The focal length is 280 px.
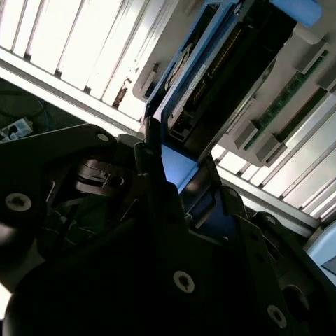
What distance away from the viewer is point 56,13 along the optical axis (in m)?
0.302

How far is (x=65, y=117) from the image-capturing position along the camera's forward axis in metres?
1.246

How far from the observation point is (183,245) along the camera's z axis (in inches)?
3.01

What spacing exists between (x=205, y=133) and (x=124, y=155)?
4.3cm

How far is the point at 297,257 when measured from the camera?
4.22 inches

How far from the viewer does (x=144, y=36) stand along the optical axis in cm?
31.4

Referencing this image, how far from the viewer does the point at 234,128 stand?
35.4 cm

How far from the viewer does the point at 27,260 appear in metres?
0.065

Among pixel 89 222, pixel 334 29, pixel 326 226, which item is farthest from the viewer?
pixel 89 222

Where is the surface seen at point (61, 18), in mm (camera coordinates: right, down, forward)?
(-120, -169, 304)

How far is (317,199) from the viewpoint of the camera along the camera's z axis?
426mm

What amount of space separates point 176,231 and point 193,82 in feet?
0.272

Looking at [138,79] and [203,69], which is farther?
[138,79]

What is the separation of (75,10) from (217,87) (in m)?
0.255

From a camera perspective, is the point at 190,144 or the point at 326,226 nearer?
the point at 190,144

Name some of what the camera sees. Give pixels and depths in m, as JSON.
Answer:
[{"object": "disk", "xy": [212, 70], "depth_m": 0.127}]

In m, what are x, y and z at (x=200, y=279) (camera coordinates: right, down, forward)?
(0.008, 0.028, 0.070)
